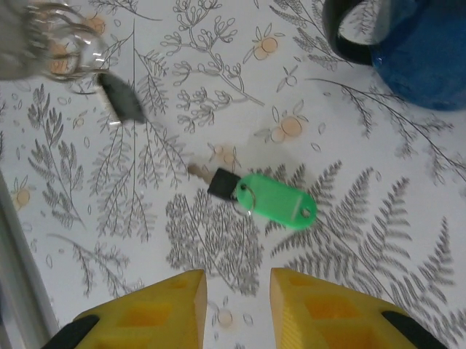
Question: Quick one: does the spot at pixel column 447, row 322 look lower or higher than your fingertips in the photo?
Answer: lower

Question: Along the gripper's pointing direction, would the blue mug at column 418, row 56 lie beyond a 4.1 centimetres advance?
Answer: yes

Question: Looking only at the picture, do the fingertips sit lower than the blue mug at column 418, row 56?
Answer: yes

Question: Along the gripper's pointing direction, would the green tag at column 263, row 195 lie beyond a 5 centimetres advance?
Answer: yes

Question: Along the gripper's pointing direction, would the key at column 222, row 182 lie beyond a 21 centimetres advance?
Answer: no

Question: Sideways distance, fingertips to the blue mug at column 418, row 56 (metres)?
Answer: 0.082 metres to the right

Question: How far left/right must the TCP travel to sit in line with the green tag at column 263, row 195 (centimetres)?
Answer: 1.6 centimetres to the right

